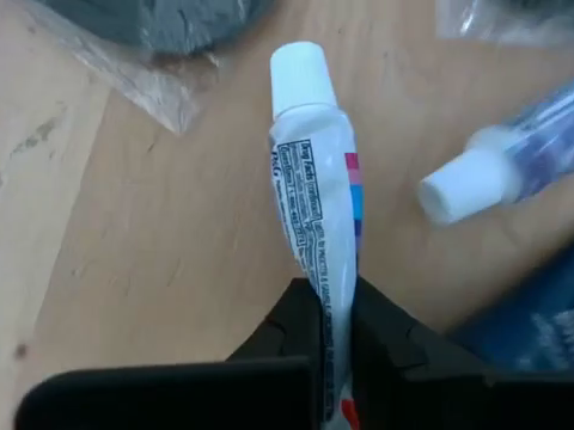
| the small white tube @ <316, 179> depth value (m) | 0.09 |
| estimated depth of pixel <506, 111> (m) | 0.12 |
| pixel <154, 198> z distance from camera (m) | 0.12 |
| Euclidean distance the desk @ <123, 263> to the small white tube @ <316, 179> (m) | 0.06 |
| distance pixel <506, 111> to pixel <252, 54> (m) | 0.08 |
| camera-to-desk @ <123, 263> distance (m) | 0.11 |
